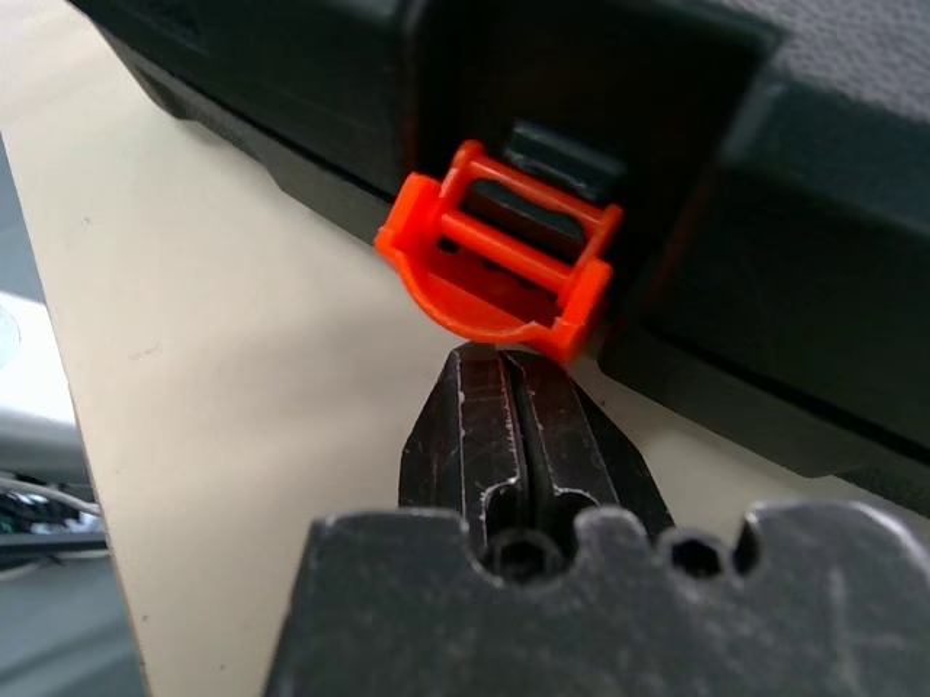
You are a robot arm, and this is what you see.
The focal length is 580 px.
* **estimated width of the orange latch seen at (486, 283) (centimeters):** 2.8
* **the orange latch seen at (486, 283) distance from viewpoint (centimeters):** 7.9
